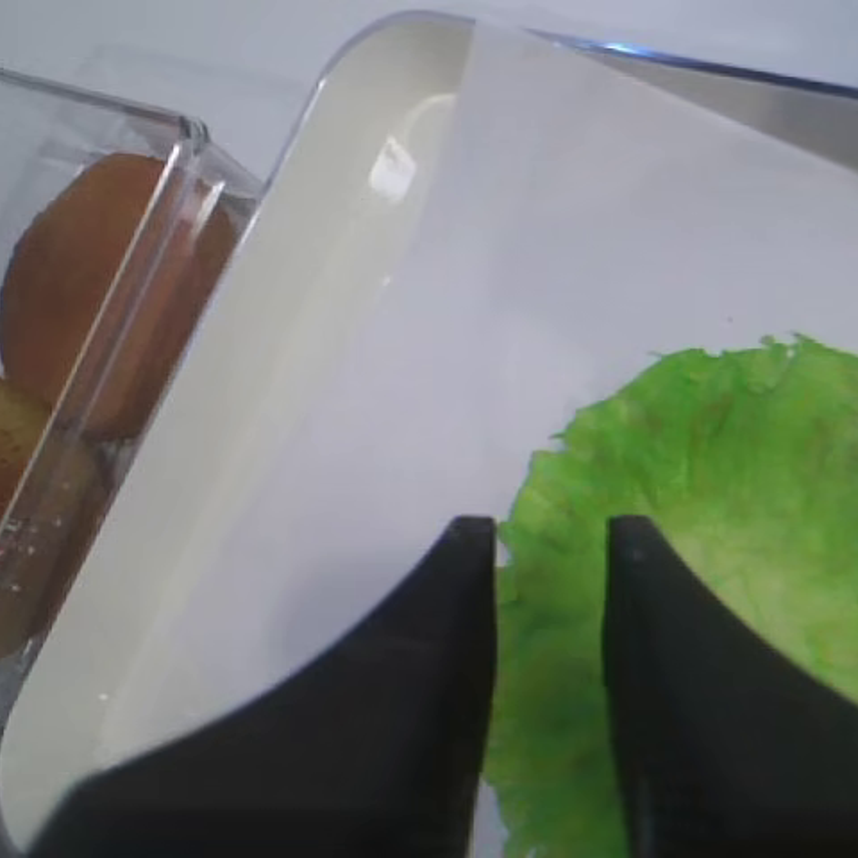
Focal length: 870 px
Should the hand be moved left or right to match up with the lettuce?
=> Right.
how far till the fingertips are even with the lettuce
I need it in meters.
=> 0.024 meters.
